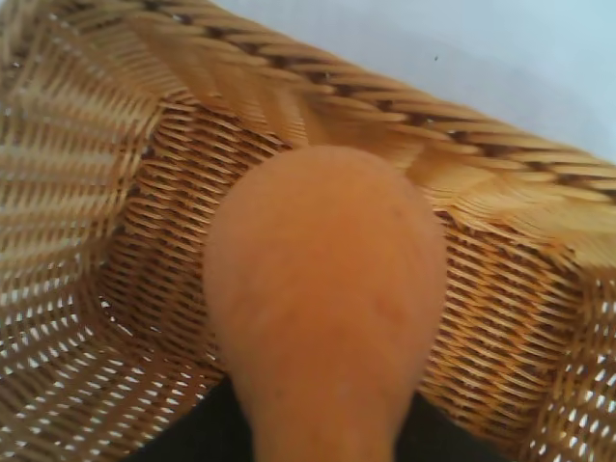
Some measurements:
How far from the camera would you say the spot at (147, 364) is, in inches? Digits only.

9.7

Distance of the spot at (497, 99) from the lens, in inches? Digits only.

9.1

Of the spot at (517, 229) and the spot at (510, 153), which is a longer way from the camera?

spot at (517, 229)

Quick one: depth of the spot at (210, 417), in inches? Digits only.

3.0

